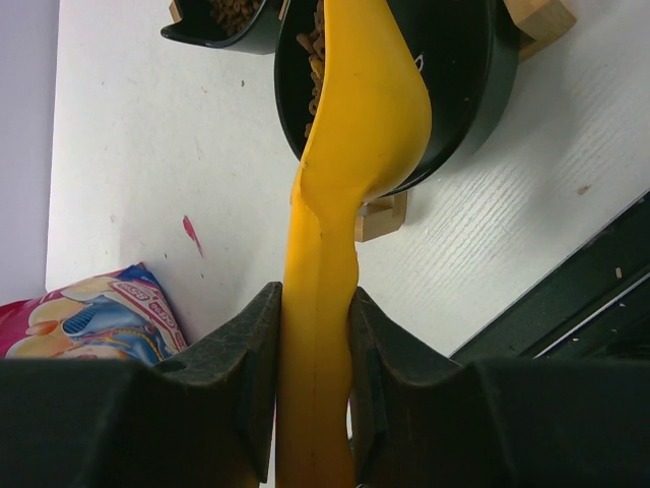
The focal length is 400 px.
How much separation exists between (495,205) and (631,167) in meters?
0.060

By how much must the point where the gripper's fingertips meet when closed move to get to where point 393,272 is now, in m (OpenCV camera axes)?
(0.050, 0.001, 0.117)

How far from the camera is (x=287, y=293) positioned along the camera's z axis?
12.3cm

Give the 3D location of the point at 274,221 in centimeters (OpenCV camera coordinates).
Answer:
(-4.1, -1.8, 33.8)

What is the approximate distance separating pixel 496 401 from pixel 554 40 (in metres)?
0.200

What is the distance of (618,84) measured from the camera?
16.8cm

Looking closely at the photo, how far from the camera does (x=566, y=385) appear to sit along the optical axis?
0.106ft

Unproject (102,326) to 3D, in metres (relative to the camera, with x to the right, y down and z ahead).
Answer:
(-0.217, 0.083, 0.390)

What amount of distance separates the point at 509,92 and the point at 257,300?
0.472 feet

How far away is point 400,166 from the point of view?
13.7 cm

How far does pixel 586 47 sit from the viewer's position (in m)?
0.172

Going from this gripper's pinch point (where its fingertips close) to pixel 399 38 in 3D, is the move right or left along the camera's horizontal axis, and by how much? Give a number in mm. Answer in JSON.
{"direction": "right", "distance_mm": 29}

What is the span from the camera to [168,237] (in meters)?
0.476

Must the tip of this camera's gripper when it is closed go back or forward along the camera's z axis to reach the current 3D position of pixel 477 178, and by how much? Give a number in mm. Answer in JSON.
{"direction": "forward", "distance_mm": 67}

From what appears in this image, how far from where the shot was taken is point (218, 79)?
0.352 metres

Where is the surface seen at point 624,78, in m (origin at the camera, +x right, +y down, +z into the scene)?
(0.126, -0.069, 0.166)

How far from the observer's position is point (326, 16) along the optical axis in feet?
0.415

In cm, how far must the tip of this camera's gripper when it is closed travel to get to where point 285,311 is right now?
2.9

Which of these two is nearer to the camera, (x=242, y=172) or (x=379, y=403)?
(x=379, y=403)

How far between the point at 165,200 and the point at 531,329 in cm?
40.0

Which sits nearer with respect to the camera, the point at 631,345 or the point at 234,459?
the point at 234,459

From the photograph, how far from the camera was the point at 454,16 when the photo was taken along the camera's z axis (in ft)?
0.589

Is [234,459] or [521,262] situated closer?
[234,459]

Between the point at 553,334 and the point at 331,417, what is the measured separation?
15.0 centimetres

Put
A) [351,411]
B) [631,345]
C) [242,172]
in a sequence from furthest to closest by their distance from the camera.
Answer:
[242,172]
[631,345]
[351,411]

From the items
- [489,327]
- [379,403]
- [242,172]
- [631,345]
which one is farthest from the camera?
[242,172]

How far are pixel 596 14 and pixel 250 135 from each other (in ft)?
0.807
